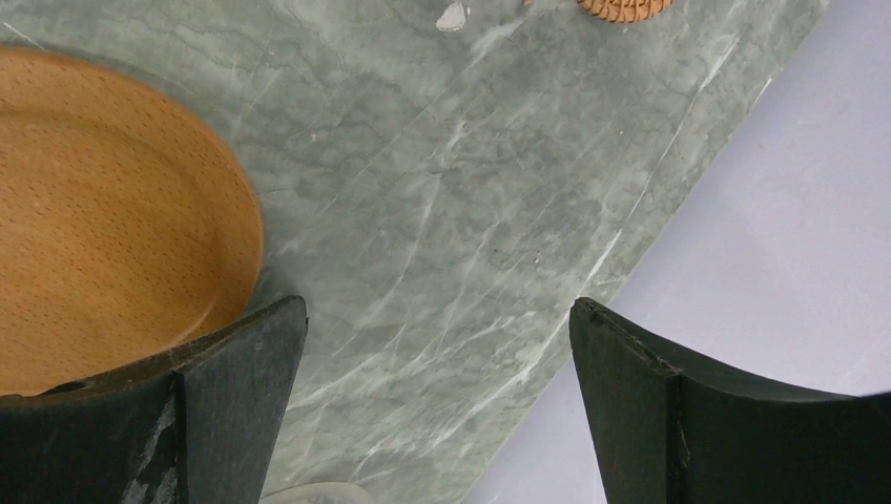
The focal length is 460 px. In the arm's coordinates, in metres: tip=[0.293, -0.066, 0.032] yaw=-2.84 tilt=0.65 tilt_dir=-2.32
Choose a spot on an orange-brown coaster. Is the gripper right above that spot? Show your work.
Orange-brown coaster: pixel (105, 210)
Spot straight below the gripper: (397, 266)
Error right in the picture ≈ -0.076 m
Error up in the picture ≈ 0.047 m
Picture right, in the arm's axes = (cos(yaw), sin(yaw)) = (cos(-2.84), sin(-2.84)) = (-0.955, -0.297)
Picture up, in the arm's axes = (-sin(yaw), cos(yaw)) = (0.297, -0.955)
Move = error right · picture right + error up · picture up = -0.076 · (-0.955, -0.297) + 0.047 · (0.297, -0.955) = (0.087, -0.022) m
Target = tip + move = (0.293, -0.066) + (0.087, -0.022) = (0.380, -0.088) m
Distance to move = √(0.087² + (-0.022)²) = 0.090 m
Lined up (within 0.02 m)? 0.090 ≥ 0.02, so no
